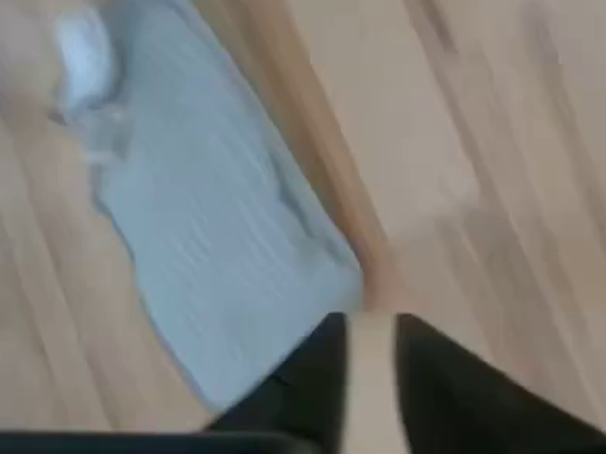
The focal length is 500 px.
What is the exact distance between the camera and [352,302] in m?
0.218

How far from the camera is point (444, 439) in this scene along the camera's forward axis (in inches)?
2.90

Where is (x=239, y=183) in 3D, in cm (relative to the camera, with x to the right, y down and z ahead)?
(-3.0, -2.1, 24.8)

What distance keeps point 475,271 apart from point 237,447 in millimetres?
168

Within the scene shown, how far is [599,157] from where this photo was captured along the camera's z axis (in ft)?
0.527

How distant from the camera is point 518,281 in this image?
178mm

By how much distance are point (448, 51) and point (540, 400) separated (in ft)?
0.499

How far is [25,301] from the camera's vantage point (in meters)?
0.378

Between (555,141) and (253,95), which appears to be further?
(253,95)

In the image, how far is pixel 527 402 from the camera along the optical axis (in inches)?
2.58

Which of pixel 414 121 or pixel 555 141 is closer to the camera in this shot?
pixel 555 141

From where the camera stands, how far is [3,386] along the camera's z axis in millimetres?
409

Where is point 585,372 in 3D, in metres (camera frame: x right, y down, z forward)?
(0.098, 0.051, 0.167)

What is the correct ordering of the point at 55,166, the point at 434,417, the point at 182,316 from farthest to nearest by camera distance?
the point at 55,166
the point at 182,316
the point at 434,417

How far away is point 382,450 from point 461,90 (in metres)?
0.154

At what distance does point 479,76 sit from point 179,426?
24.4cm

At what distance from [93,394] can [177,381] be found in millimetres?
86

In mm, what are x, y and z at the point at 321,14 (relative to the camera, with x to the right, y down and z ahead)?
(8, -91, 217)

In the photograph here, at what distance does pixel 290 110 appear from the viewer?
0.754 ft

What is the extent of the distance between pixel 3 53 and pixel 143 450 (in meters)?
0.408

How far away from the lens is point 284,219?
0.234m

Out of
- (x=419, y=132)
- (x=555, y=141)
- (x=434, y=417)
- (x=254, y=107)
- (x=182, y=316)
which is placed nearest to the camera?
(x=434, y=417)
